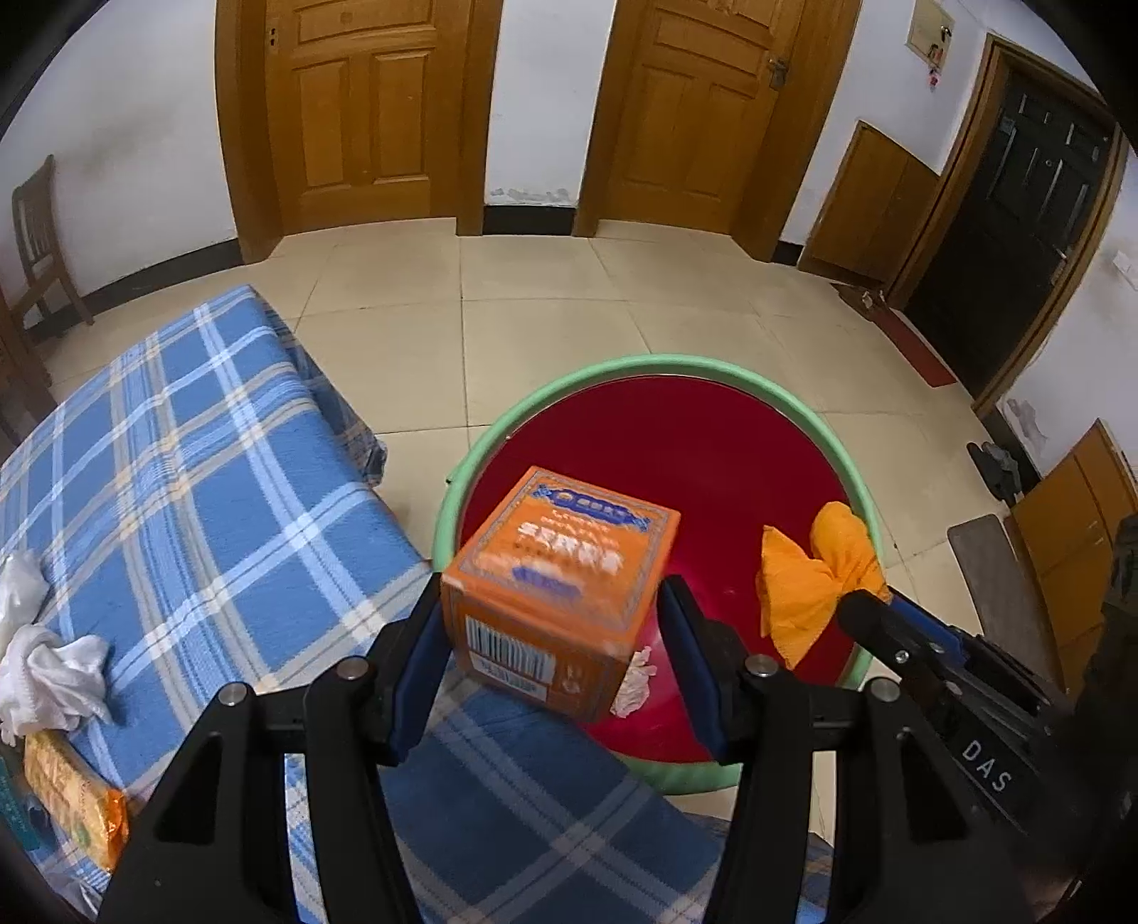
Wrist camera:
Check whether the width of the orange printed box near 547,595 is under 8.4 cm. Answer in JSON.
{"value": true}
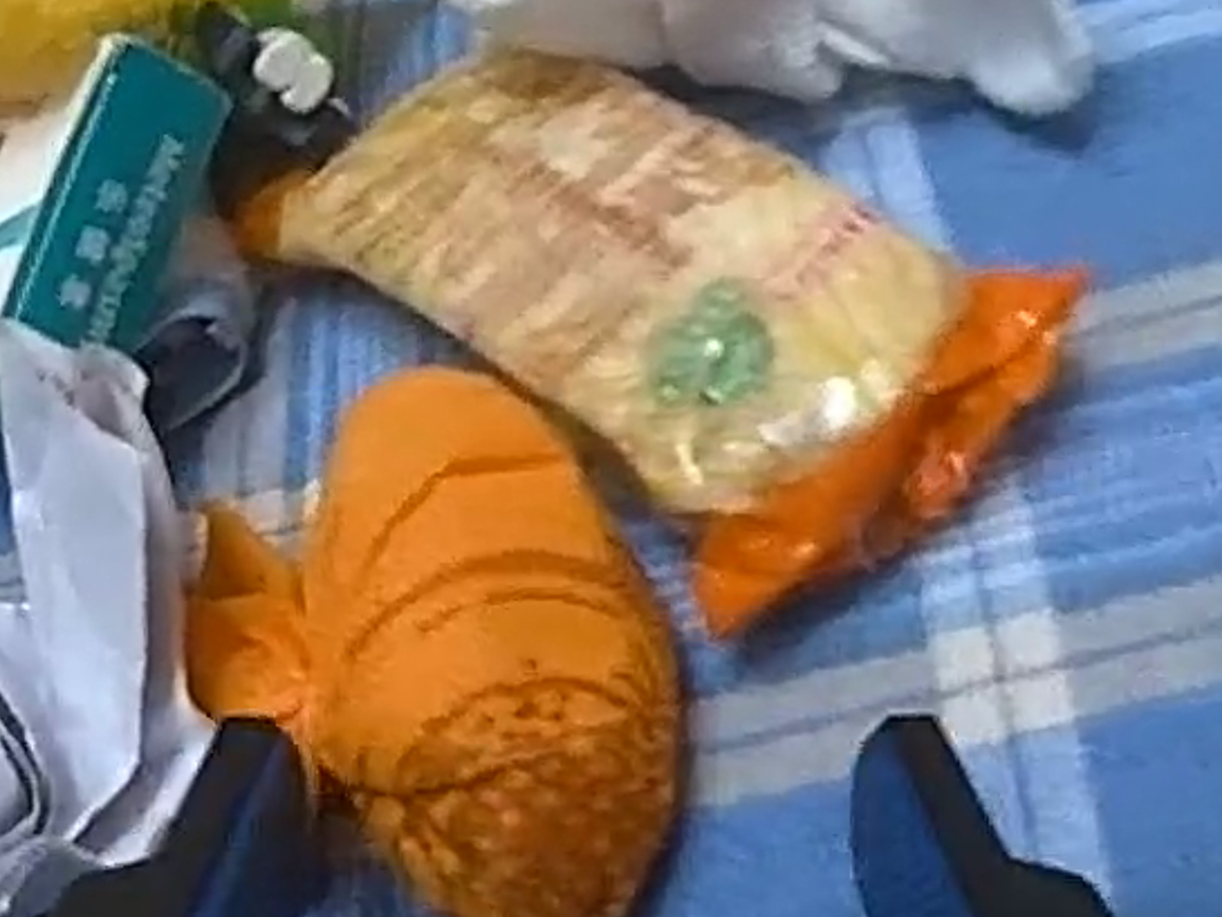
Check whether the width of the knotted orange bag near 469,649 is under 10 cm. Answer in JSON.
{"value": true}
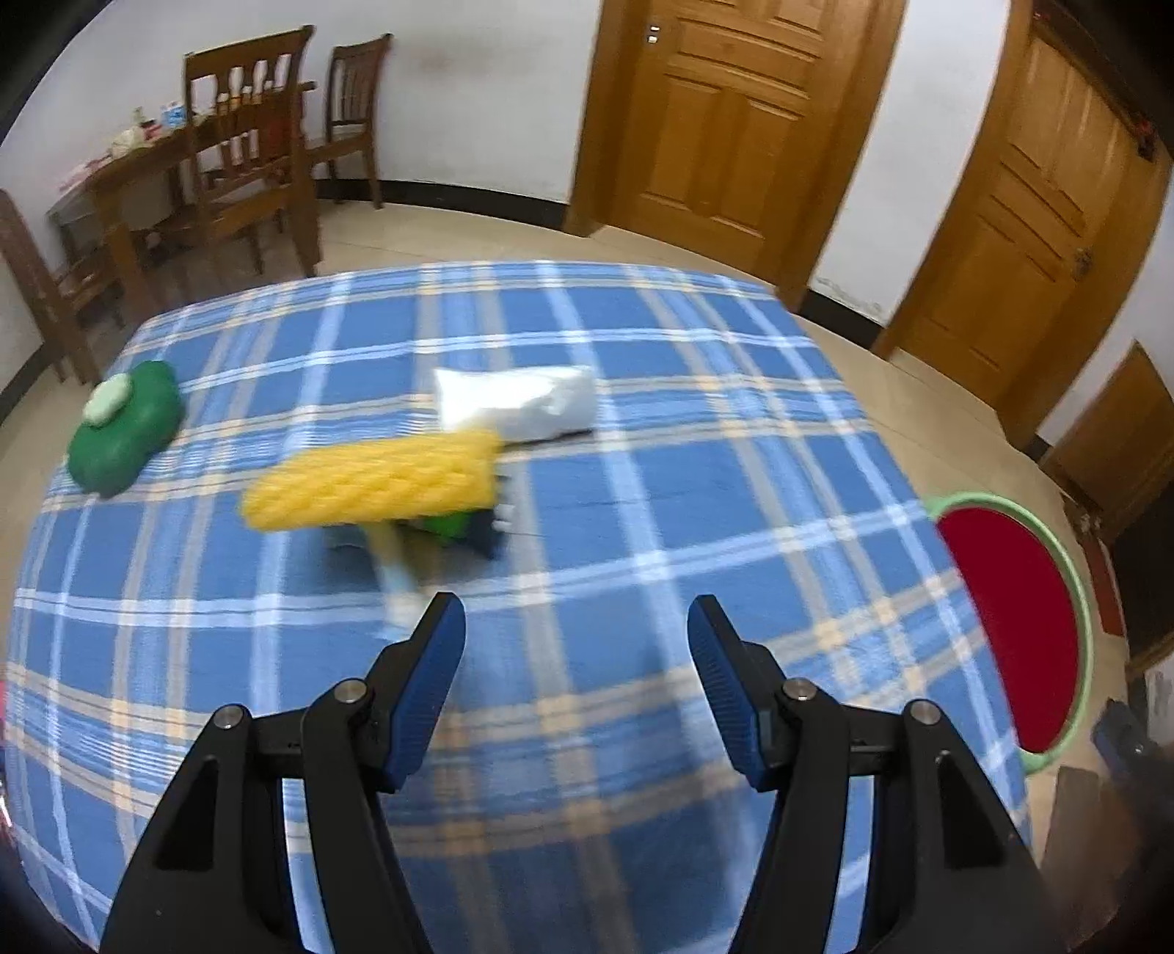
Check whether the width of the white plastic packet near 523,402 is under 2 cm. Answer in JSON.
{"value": false}
